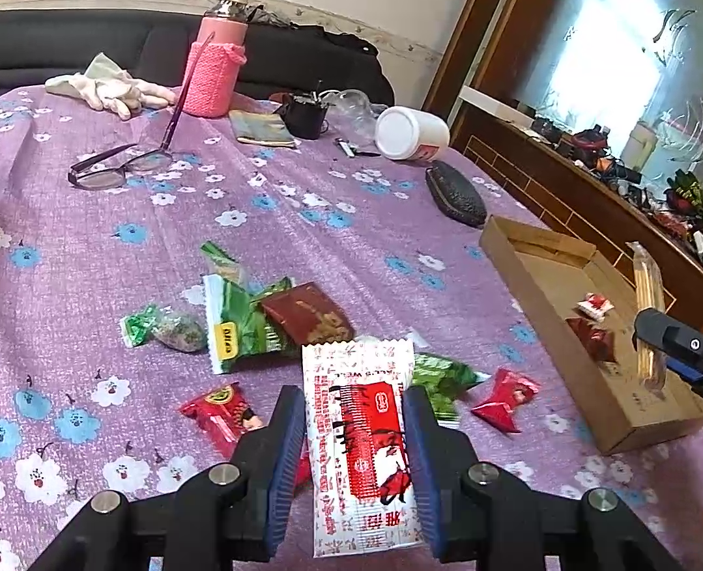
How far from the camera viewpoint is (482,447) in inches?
8.62

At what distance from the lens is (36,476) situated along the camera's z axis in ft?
0.38

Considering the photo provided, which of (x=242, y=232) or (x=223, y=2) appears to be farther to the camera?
(x=223, y=2)

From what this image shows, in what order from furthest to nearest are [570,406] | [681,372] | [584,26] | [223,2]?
1. [584,26]
2. [223,2]
3. [570,406]
4. [681,372]

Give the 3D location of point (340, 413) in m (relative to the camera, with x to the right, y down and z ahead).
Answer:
(-0.003, 0.038, 0.116)

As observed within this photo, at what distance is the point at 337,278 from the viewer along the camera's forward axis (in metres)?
0.30

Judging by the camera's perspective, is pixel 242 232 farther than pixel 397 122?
No

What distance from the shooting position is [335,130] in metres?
0.61

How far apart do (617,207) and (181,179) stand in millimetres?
1085

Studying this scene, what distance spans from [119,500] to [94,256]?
0.22 metres

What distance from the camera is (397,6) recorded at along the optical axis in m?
1.55

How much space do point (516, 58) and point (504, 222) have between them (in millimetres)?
1362

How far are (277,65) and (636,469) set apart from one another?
158.4 centimetres

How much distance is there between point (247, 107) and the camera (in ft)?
1.90

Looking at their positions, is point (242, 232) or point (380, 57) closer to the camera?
point (242, 232)

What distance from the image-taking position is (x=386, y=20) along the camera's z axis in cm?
158.7

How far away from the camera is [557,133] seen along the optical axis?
128.9 centimetres

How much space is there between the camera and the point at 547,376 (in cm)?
30.3

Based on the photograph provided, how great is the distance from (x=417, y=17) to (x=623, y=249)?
146.0 centimetres

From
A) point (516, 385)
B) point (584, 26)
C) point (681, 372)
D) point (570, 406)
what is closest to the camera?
point (681, 372)

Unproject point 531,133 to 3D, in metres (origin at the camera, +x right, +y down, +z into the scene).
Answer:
(0.630, -0.533, 1.231)

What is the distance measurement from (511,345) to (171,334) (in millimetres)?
262

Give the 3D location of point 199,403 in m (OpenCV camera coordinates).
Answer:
(-0.072, 0.056, 0.174)
